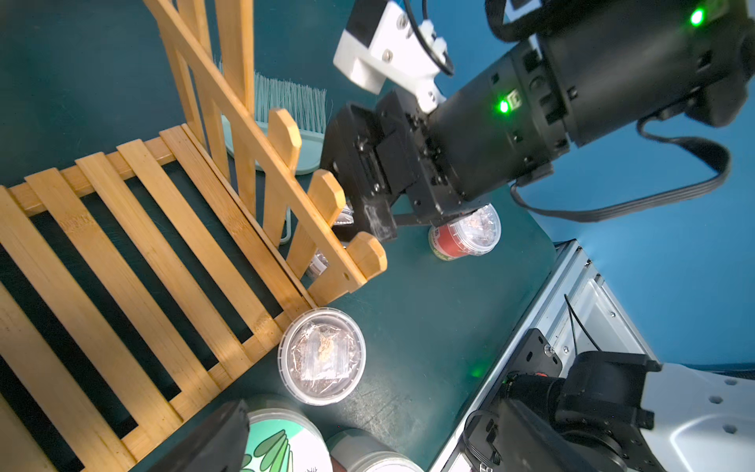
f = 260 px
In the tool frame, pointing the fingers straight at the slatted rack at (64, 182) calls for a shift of 24.0 cm to the left and 4.4 cm up.
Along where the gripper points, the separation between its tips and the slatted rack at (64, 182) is 14.7 cm.
